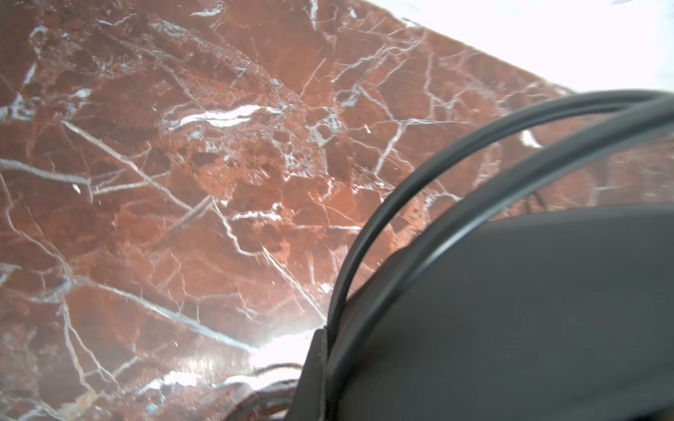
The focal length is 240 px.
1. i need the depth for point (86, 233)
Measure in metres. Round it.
Roughly 0.24m
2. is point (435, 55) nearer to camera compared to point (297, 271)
No
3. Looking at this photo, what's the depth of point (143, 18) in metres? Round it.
Roughly 0.25m
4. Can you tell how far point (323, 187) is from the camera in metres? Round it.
Roughly 0.30m
